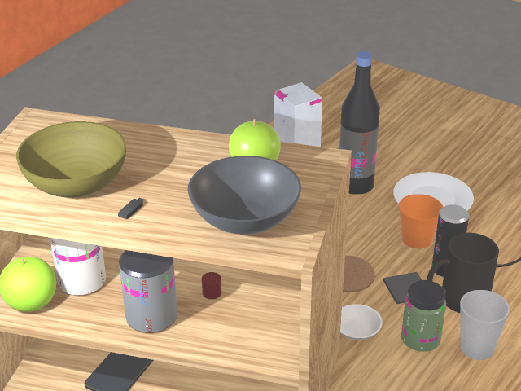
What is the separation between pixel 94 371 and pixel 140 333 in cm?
23.1

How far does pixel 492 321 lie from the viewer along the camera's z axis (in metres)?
1.546

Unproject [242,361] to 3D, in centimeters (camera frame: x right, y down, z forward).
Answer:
(-2.5, 22.5, 125.6)

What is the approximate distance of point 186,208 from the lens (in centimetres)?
121.7

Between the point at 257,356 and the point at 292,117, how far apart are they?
2.328 ft

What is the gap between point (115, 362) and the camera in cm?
150.5

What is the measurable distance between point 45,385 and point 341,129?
0.768 metres

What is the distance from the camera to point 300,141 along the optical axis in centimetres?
189.7

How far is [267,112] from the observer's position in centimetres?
399.4

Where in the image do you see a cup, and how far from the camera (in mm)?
(415, 227), 1732 mm

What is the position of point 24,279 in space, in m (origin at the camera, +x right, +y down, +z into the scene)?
(-0.330, 0.118, 1.293)

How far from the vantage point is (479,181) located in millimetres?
1951

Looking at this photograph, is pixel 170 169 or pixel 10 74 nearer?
pixel 170 169

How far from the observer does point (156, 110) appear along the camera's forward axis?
401.0cm

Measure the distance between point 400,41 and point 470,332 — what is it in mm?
3198

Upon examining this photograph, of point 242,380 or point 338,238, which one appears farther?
point 242,380

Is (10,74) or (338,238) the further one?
(10,74)

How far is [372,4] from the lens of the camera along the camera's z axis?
16.016 feet
